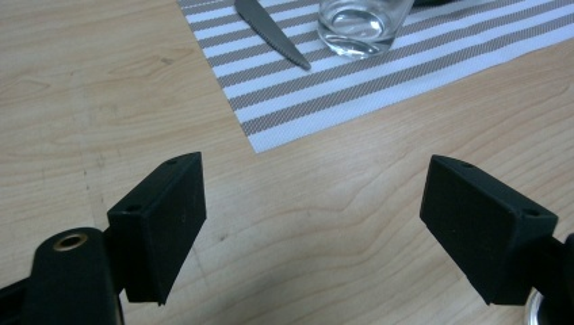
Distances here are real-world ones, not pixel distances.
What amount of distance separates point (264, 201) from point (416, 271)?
0.087m

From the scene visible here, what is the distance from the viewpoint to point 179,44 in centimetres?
22.7

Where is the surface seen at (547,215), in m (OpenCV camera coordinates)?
(0.059, 0.012, 0.066)

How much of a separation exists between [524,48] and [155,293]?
32.3 centimetres

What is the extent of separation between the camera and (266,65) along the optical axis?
8.66 inches

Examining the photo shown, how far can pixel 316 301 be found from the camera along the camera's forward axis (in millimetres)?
140

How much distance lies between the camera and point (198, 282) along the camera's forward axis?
142mm

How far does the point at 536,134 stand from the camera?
20.1cm

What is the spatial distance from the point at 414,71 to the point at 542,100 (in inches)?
3.78

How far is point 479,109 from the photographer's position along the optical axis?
21.0cm

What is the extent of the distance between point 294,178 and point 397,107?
0.308 ft

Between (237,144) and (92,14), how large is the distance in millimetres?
180

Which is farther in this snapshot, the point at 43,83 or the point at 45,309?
the point at 43,83

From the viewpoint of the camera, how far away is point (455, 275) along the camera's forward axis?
15.0 cm

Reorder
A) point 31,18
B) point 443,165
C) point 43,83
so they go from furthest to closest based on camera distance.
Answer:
point 31,18, point 43,83, point 443,165

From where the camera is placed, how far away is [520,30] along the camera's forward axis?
0.858 ft

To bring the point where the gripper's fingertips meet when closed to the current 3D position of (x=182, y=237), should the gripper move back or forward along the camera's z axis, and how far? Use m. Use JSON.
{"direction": "back", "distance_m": 0.029}

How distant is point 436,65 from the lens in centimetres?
23.1

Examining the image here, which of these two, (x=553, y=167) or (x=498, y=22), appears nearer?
(x=553, y=167)

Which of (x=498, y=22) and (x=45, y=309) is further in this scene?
(x=498, y=22)

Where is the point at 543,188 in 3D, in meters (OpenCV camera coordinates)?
(0.159, 0.017, 0.179)

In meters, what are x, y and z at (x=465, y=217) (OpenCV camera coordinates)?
(0.050, 0.015, 0.081)

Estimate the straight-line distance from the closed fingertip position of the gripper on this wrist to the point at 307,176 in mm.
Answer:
62

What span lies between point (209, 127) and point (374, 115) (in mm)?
111

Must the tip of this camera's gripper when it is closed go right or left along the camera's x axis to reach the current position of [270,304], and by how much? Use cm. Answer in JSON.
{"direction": "left", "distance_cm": 1.8}

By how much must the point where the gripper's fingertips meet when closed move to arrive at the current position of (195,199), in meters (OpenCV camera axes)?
(-0.039, 0.005, -0.021)

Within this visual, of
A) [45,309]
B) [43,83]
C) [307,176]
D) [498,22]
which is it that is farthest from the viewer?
[498,22]
